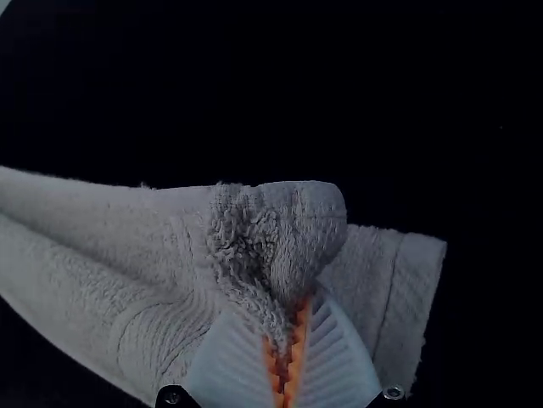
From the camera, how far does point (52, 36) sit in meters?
0.39
